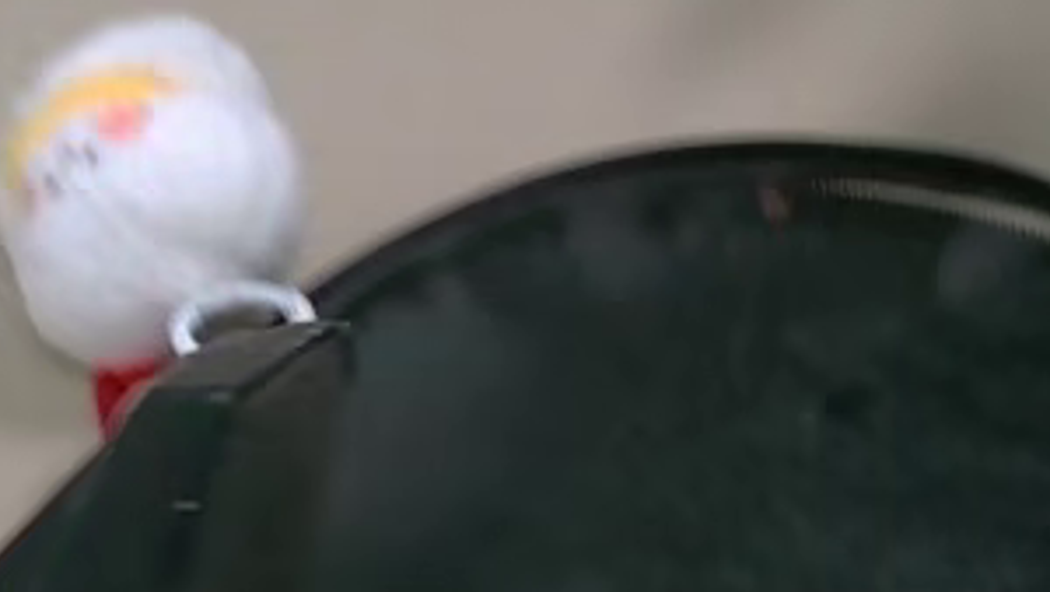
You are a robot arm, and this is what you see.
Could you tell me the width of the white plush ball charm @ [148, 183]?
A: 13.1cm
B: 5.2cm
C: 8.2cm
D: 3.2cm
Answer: B
